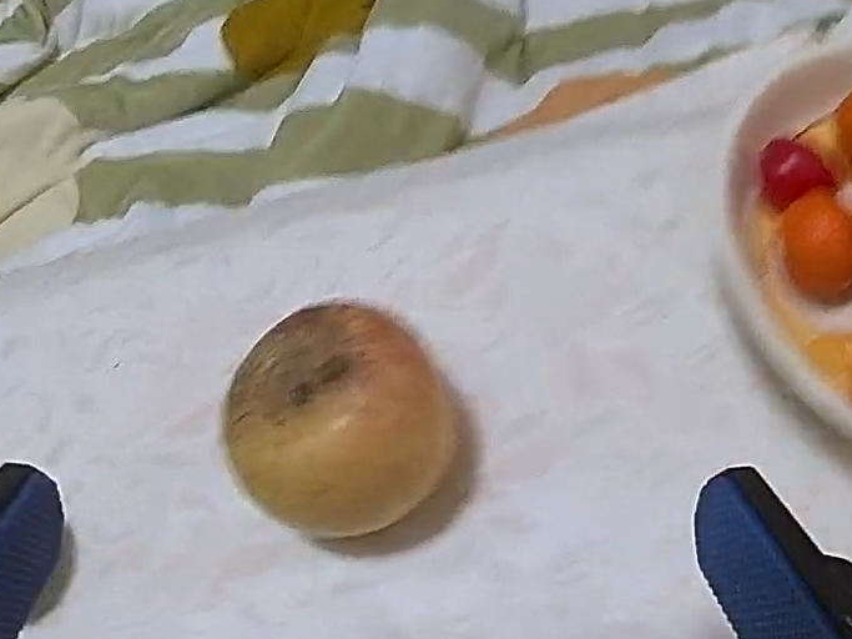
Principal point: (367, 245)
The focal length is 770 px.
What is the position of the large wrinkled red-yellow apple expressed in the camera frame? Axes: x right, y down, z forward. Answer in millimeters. [-9, 42, 208]
